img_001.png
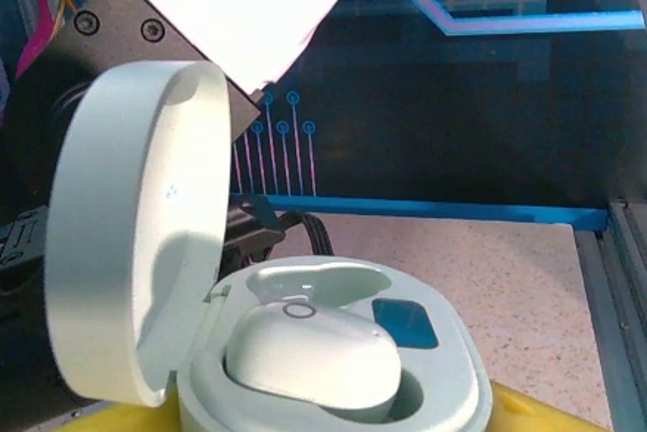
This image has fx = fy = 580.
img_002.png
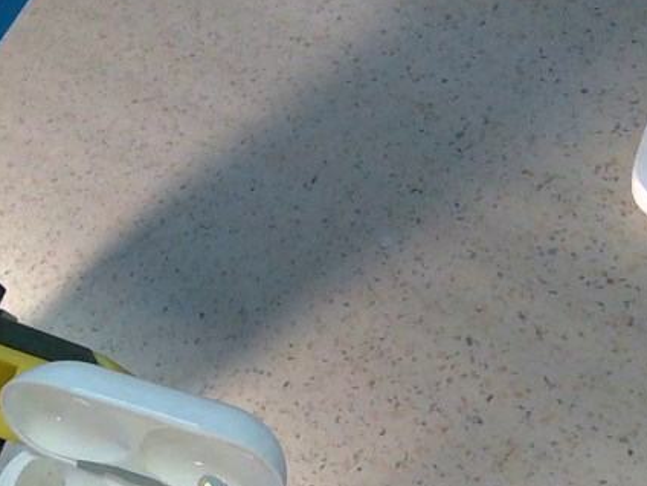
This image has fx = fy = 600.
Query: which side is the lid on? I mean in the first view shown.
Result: left
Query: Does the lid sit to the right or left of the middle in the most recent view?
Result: left
